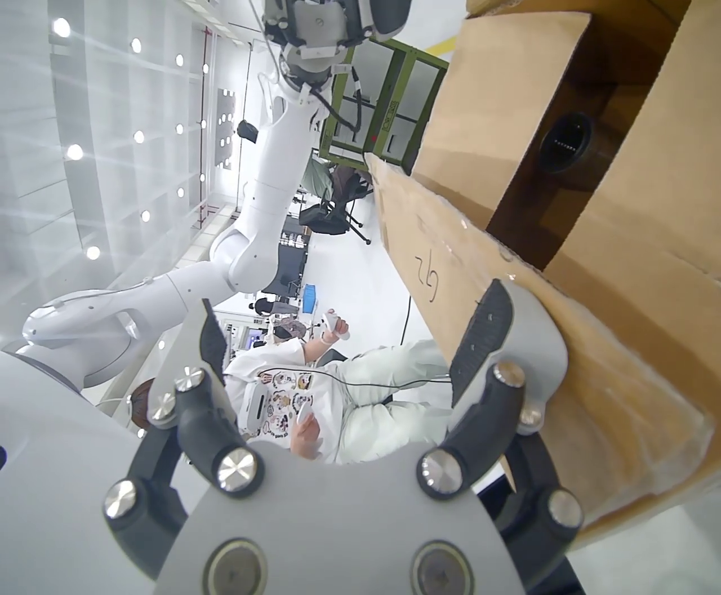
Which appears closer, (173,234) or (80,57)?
(80,57)

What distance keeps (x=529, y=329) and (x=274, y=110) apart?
0.433 metres

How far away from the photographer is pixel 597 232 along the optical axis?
12.1 centimetres

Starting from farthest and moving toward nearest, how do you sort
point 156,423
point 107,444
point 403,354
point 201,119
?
point 201,119 → point 403,354 → point 107,444 → point 156,423

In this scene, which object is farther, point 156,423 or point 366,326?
point 366,326

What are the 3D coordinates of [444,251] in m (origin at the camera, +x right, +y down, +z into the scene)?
(0.057, -0.023, 0.160)

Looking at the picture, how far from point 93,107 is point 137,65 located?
111.4cm

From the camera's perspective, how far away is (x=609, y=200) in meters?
0.117

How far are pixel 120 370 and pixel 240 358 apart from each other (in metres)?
0.682

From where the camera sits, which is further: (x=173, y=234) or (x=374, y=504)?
(x=173, y=234)

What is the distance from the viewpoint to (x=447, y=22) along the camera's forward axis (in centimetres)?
177.2

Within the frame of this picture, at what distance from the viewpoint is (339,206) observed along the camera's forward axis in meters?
2.565

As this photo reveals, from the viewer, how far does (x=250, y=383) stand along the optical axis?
101.0 cm

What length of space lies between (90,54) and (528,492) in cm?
580.3

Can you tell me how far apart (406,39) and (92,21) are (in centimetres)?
422.3

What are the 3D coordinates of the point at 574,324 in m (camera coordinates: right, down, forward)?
(0.066, 0.010, 0.075)

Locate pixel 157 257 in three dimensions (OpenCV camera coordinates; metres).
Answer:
(-3.958, -0.653, 5.465)

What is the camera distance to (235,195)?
6449 mm

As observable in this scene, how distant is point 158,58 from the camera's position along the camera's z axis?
427.5cm

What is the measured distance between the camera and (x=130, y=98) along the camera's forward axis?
13.284 ft

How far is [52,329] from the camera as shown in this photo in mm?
333

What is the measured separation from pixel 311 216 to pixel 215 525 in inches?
107.67

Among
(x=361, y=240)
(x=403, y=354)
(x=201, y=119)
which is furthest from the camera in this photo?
(x=201, y=119)
